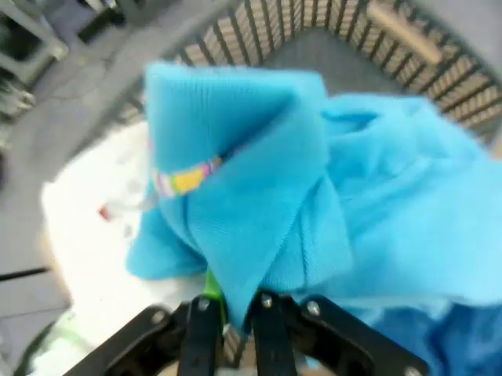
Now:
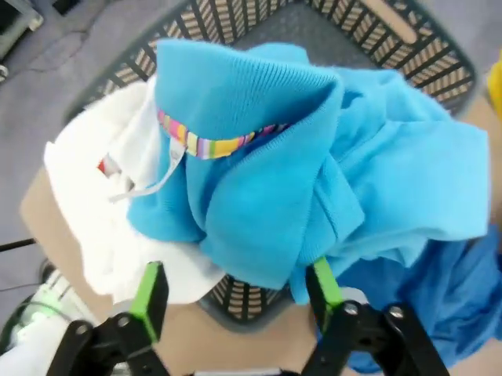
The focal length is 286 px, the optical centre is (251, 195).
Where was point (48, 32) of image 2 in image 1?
[73, 61]
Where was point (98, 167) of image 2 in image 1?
[99, 211]
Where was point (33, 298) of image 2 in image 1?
[52, 326]
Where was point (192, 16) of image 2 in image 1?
[197, 47]
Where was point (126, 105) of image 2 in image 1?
[131, 145]
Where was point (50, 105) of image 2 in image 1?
[76, 133]
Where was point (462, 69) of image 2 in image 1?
[489, 89]
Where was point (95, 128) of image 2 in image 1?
[97, 171]
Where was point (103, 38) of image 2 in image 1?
[126, 67]
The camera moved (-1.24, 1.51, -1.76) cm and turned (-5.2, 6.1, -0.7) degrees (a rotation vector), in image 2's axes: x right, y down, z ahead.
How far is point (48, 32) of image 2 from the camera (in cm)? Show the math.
Same point in image 1: (73, 61)
Lens distortion: too large to triangulate
Estimated depth ≈ 120.6 cm
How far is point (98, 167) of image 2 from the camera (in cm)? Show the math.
Same point in image 1: (99, 211)
Lens distortion: too large to triangulate
Estimated depth ≈ 18.1 cm
